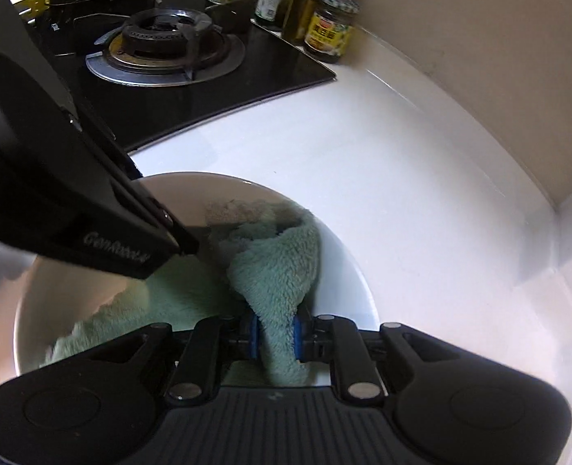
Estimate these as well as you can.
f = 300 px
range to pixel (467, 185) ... 0.349m.
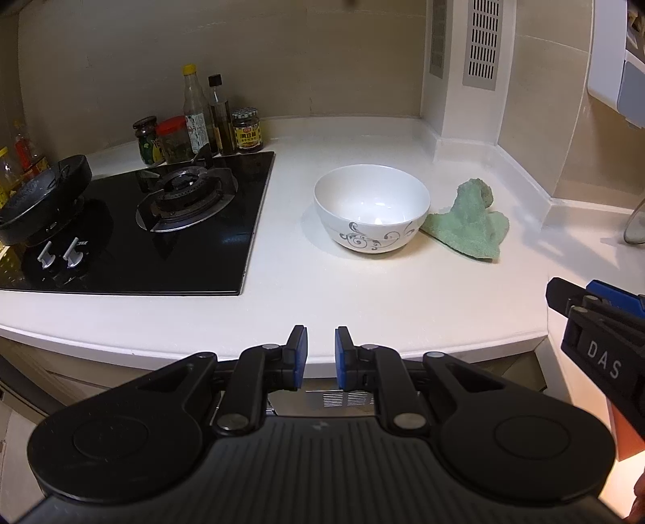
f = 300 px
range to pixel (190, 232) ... 0.442m.
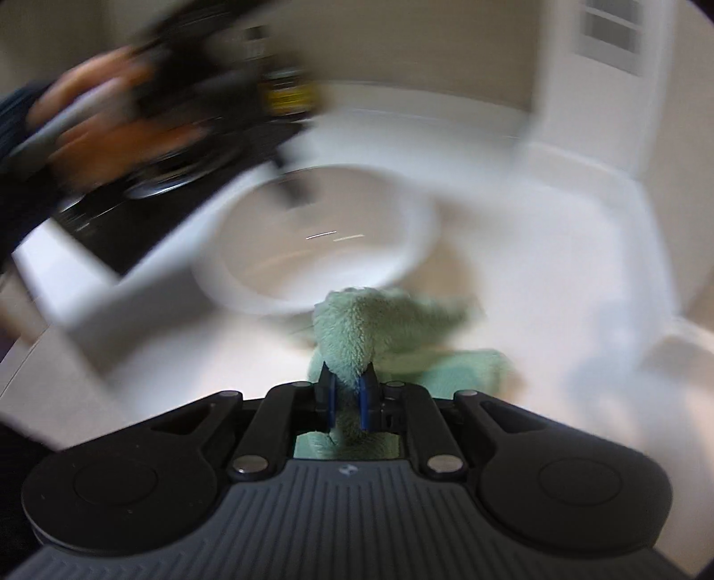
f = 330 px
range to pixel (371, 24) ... 0.435m.
